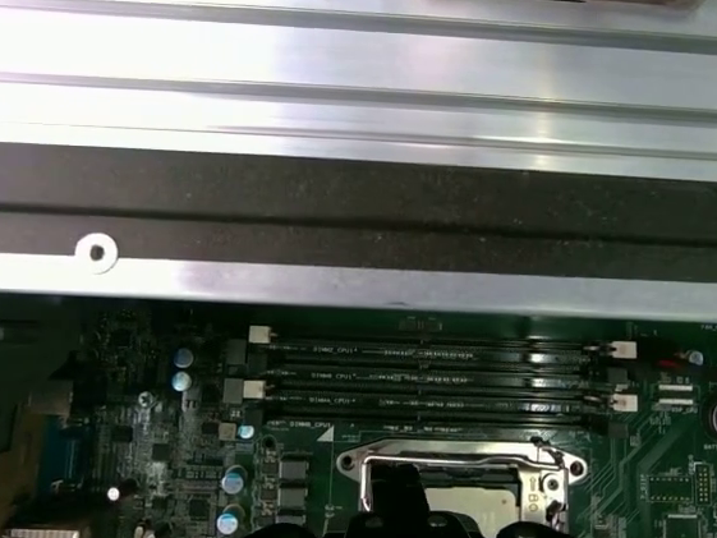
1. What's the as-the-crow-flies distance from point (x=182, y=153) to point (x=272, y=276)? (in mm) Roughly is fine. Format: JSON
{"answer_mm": 19}
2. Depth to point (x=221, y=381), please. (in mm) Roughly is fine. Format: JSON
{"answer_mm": 206}
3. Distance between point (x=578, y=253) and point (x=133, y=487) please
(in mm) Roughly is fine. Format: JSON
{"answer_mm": 198}
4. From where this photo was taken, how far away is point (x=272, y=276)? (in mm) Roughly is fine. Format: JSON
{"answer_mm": 62}
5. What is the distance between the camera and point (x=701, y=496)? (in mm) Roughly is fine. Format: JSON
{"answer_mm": 203}
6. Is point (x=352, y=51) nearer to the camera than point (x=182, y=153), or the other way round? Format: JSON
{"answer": "point (x=182, y=153)"}
